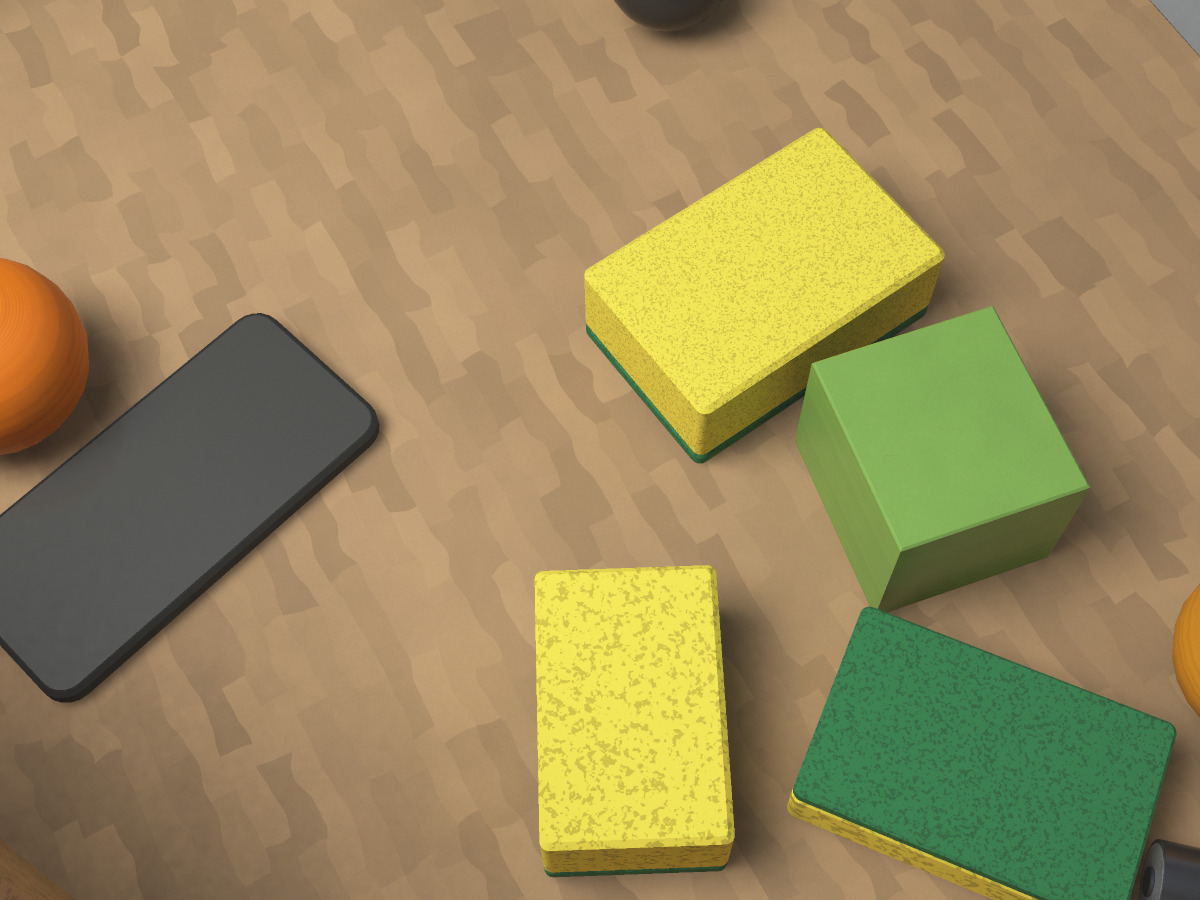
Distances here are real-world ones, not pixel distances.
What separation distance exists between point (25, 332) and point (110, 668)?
0.112 metres

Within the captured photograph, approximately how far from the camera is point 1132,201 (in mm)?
616

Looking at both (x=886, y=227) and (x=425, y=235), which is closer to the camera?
(x=886, y=227)

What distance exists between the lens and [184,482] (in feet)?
1.835

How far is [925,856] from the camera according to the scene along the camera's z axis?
0.492m

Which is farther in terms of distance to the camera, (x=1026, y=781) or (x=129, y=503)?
(x=129, y=503)

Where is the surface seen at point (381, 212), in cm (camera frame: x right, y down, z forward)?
(-8.2, -8.9, 61.7)

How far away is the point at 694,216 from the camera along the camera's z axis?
1.861ft

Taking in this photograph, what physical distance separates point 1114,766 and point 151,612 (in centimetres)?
30.6

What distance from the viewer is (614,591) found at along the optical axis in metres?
0.508

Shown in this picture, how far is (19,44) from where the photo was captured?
654 mm

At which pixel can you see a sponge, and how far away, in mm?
(631,722), 489 mm

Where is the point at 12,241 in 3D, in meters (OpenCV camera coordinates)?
(-0.218, -0.077, 0.613)

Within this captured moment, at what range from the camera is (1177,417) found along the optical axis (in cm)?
57.6

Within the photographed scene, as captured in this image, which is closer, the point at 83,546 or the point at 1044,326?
the point at 83,546

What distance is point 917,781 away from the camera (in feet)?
1.619

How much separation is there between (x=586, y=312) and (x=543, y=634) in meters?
0.130

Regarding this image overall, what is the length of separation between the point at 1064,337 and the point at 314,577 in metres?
0.277
